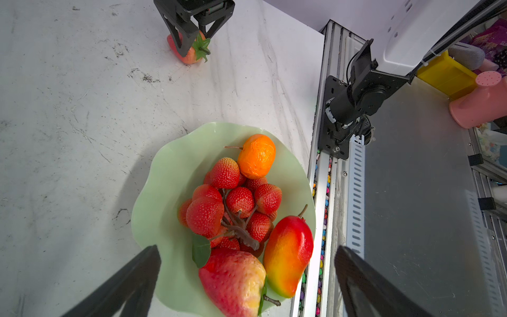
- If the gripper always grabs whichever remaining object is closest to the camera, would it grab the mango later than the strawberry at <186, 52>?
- no
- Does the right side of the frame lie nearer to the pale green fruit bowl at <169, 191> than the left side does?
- no
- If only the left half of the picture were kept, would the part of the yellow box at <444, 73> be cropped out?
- yes
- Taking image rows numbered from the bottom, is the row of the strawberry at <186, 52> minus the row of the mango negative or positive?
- positive
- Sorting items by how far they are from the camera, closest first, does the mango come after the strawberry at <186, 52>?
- no
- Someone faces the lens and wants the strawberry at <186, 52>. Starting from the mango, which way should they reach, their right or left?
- right
